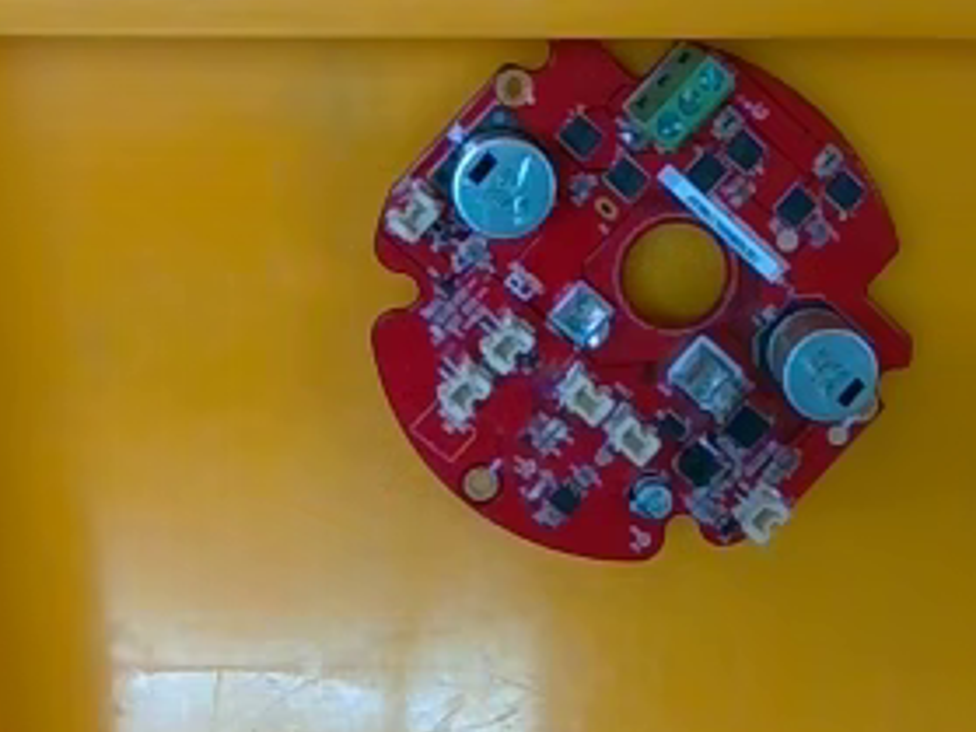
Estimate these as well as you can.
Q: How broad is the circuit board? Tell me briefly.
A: 9.1 centimeters
